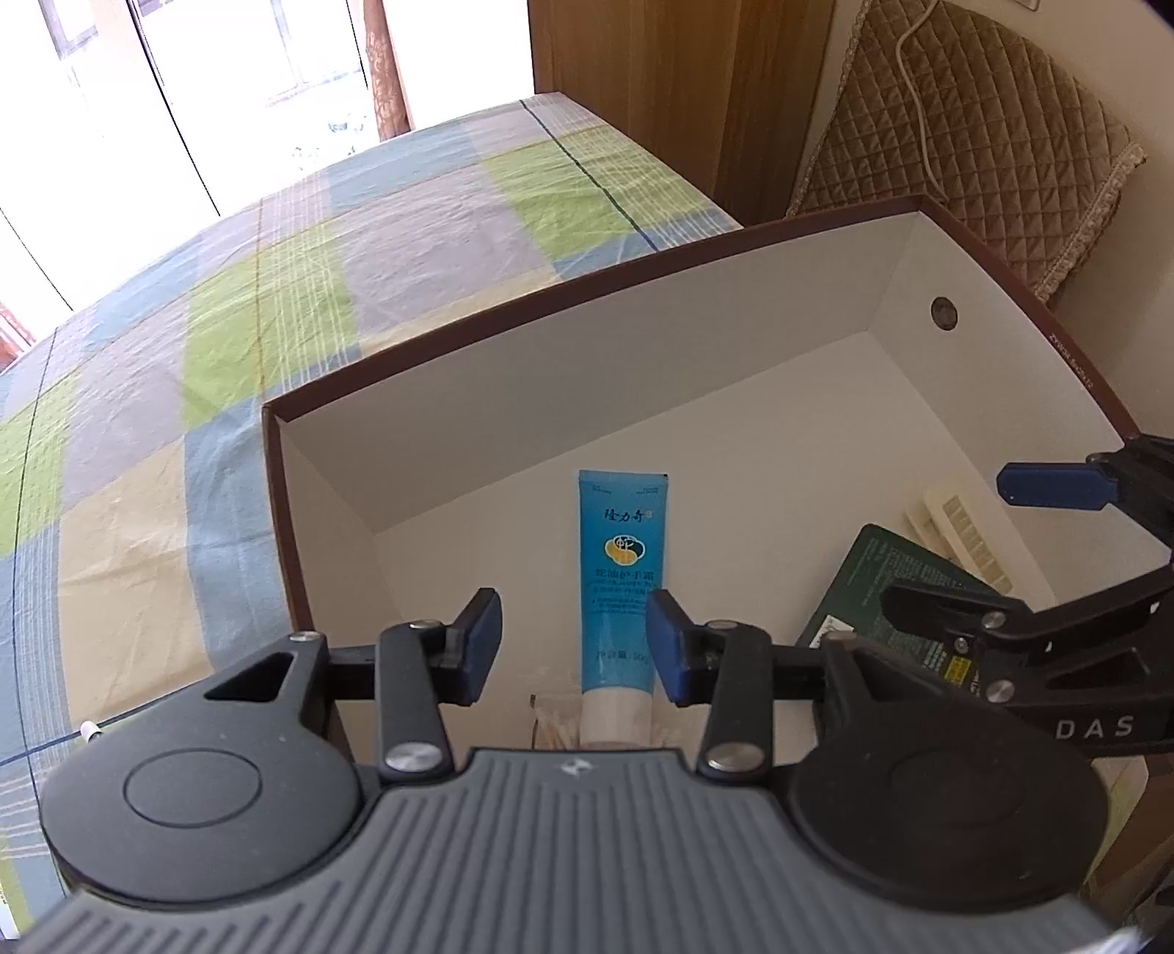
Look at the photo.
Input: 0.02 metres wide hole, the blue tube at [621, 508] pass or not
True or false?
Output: False
